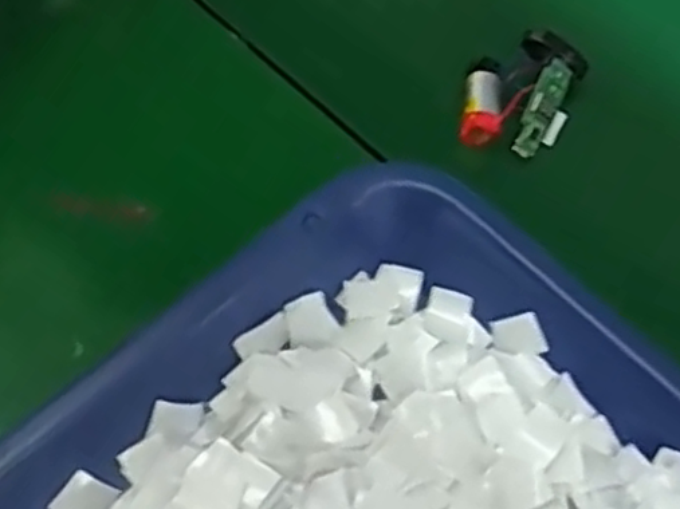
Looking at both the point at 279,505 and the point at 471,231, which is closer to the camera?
the point at 279,505

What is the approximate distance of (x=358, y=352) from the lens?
32.3cm

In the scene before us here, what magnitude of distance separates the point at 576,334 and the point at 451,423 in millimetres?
54

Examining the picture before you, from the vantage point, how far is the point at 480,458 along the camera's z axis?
0.298 metres

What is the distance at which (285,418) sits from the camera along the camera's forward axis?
1.015 feet

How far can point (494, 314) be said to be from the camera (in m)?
0.326

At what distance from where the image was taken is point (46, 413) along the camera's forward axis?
28.5 centimetres

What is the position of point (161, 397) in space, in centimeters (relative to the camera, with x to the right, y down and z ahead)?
(-5.8, 4.7, 30.1)

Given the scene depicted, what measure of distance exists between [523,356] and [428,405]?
0.135ft

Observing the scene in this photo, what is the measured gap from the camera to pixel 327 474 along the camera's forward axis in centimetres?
29.0

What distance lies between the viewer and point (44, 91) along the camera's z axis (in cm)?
55.0

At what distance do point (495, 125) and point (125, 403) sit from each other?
18.5 centimetres

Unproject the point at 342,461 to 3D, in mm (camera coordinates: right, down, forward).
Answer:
(1, 67, 294)

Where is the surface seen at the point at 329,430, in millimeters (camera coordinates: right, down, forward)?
(-4, 59, 306)

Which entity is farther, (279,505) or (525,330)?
(525,330)

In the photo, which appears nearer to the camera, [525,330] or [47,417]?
[47,417]

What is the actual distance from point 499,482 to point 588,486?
2.9cm

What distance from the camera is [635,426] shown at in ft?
1.000

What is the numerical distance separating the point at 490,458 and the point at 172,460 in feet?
0.339

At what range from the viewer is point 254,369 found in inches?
12.41

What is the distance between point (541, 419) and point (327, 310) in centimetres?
8.5
